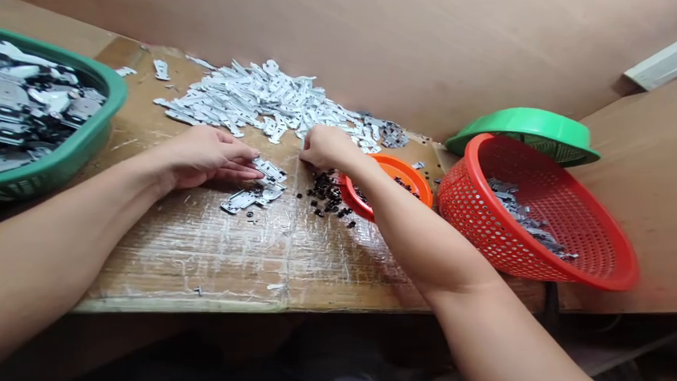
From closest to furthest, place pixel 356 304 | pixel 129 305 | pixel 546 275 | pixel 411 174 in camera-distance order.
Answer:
pixel 129 305 → pixel 356 304 → pixel 546 275 → pixel 411 174

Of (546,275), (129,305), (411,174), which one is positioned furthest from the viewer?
(411,174)

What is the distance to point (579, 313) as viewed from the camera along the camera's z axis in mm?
518

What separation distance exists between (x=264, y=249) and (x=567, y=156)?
0.689 metres

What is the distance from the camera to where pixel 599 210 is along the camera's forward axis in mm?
581

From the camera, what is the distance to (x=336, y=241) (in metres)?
0.374

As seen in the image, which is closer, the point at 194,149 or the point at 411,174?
the point at 194,149

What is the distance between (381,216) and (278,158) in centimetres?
22.8

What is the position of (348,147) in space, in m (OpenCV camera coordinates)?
(0.014, -0.078, 0.375)

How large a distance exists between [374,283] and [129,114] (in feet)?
1.576

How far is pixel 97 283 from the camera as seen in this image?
22.8 cm

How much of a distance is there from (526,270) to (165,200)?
0.556m

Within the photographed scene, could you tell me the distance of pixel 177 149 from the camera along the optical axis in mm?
261

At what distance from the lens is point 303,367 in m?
0.384

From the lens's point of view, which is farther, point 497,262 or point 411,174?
point 411,174

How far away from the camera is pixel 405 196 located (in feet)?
1.078

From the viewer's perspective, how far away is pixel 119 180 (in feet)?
0.744

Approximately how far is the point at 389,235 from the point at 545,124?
461 millimetres

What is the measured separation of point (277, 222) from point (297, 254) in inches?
2.69

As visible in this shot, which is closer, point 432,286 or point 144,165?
point 144,165

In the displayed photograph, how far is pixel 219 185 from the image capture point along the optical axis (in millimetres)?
361

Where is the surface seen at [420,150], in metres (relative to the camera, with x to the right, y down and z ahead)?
(0.207, -0.130, 0.678)

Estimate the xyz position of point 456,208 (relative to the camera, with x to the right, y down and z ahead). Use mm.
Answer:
(209, 45, 453)
